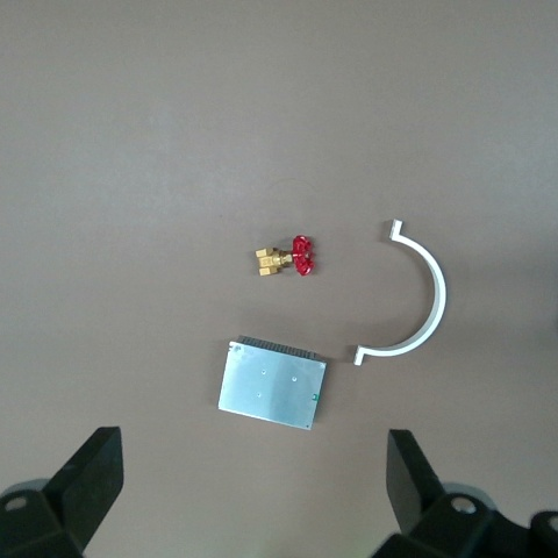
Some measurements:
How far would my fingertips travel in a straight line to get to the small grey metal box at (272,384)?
44.6 cm.
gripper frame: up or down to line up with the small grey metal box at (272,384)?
Down.
